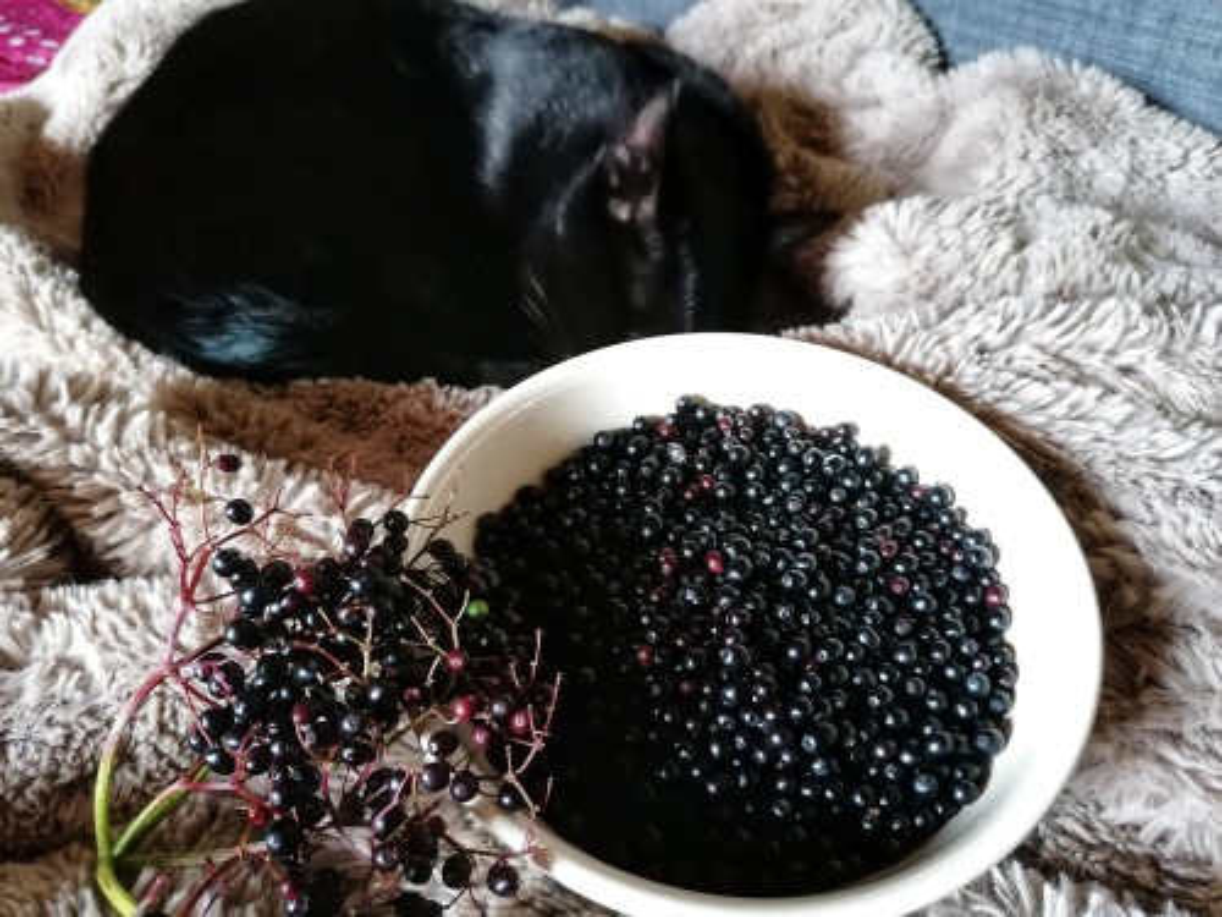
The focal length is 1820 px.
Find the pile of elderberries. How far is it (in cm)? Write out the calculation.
Position in the image: (756, 646)
Opposite edges: (531, 485), (966, 803)
Span in the image = sqrt((966 - 531)^2 + (803 - 485)^2) = 539 px
Real span ≈ 12.0 cm
Depth = focal length * real span / span in the image = 1820 * 12.0 / 539 = 40.5 cm
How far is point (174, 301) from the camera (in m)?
0.491
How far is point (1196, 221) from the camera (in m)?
0.520
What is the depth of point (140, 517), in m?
0.433
